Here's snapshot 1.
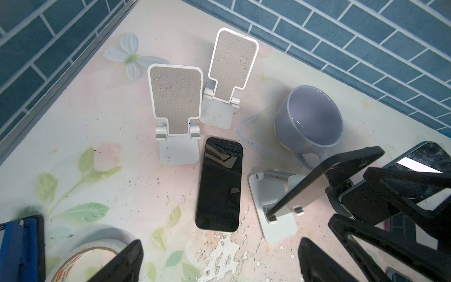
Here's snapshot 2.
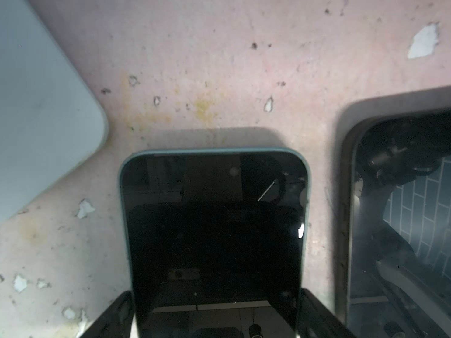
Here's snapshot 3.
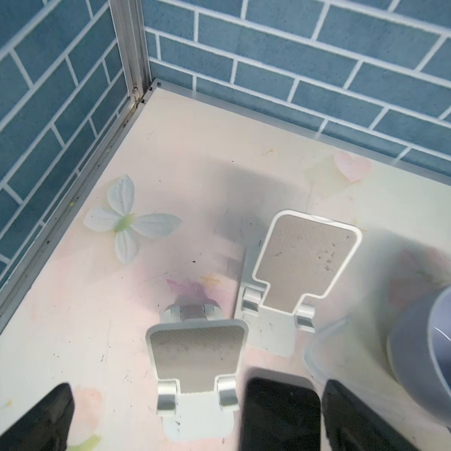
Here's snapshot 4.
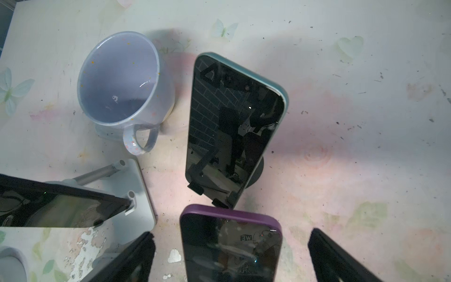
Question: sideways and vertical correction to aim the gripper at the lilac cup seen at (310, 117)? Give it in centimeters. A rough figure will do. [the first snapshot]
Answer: Right 20 centimeters / up 0 centimeters.

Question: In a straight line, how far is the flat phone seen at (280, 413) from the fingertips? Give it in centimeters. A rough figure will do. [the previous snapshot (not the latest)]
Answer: 20 centimeters.

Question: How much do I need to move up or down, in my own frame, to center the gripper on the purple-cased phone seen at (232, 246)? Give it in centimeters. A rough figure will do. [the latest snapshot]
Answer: Down 2 centimeters.

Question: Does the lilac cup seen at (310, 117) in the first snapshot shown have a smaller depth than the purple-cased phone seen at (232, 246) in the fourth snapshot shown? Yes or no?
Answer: No.

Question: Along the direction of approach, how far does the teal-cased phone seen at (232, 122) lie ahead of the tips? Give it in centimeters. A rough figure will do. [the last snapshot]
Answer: 6 centimeters.

